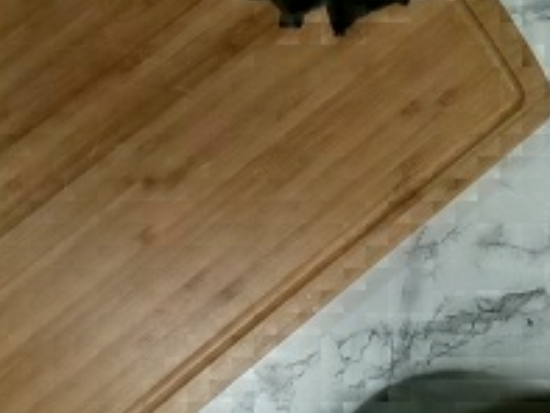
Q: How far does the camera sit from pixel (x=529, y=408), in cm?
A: It's 35.4 centimeters away.
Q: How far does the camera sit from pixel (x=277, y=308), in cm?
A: It's 46.5 centimeters away.
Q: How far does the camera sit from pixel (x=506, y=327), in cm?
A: It's 48.6 centimeters away.
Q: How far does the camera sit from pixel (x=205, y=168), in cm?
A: It's 46.5 centimeters away.
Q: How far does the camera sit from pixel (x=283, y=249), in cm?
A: It's 46.7 centimeters away.
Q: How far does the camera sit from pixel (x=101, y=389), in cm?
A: It's 44.6 centimeters away.
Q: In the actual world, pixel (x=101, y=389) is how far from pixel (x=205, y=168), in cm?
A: My estimate is 12.9 centimeters.
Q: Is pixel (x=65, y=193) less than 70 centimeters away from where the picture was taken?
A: yes
